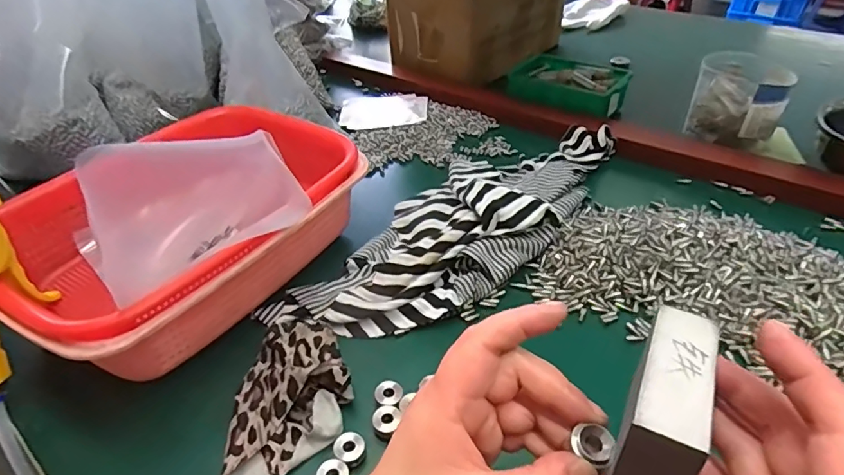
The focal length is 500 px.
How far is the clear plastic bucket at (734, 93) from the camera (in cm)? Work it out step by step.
Opposite edges: (695, 85), (784, 110)
True size ≈ 11.2 cm
Apparent size = √((784 - 695)² + (110 - 85)²) = 92 px
Distance from the camera = focal length × true size / apparent size = 500 × 11.2 / 92 = 60.9 cm
